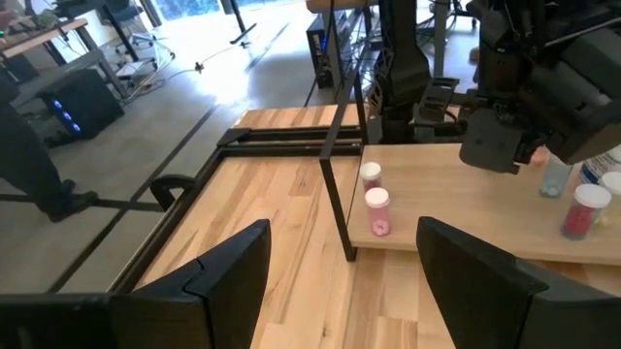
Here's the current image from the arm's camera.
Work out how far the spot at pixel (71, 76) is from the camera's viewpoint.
2.72 meters from the camera.

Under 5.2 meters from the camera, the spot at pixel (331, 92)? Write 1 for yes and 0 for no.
1

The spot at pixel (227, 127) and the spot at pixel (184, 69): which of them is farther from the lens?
My answer is the spot at pixel (184, 69).

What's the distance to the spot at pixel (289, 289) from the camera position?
The depth is 0.41 meters.

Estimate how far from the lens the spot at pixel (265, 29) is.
Depth: 4.21 meters.

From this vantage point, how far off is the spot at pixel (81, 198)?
Depth: 2.12 meters.

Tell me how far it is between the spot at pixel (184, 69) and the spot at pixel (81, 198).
About 2.17 meters.

